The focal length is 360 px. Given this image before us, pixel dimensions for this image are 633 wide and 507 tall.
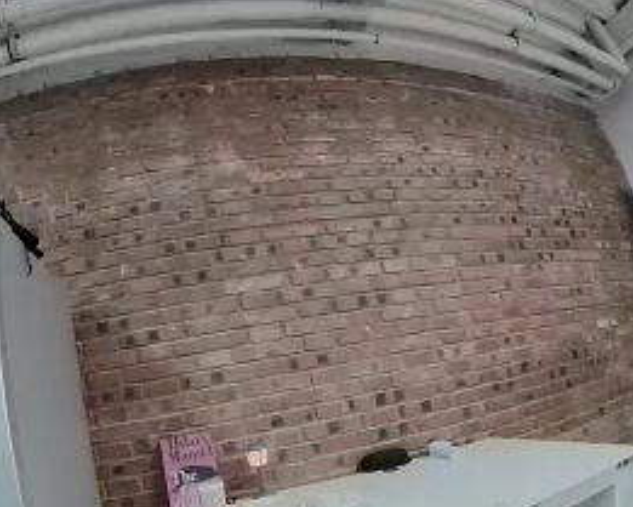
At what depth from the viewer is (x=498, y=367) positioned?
4.812ft

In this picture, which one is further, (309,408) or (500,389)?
(500,389)

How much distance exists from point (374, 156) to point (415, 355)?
33.14 inches

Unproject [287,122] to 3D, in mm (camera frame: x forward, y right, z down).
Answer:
(1627, -104, -550)

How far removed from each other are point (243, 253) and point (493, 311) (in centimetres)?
104.8

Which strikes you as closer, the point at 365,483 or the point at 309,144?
the point at 365,483

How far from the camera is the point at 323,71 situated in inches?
72.78

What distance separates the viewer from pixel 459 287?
154.8cm

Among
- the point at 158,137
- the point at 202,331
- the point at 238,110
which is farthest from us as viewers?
the point at 238,110

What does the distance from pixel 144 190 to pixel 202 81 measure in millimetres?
625

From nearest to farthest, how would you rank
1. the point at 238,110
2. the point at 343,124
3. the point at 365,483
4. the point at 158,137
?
the point at 365,483, the point at 158,137, the point at 238,110, the point at 343,124

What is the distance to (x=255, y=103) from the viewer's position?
1.63 m

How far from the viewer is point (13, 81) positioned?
4.472 ft

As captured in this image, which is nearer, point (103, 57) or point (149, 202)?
point (149, 202)

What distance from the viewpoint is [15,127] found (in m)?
1.28

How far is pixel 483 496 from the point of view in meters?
0.70

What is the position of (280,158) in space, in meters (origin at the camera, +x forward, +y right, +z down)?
(1.528, -0.133, -0.374)

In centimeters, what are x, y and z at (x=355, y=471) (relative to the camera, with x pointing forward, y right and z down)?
(110.2, 16.6, 70.2)

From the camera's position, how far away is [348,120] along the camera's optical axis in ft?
5.70

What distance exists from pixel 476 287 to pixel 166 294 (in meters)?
1.23

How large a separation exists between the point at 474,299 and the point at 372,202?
55.9 centimetres

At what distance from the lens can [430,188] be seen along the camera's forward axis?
171.6 centimetres

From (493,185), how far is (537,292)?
0.53m
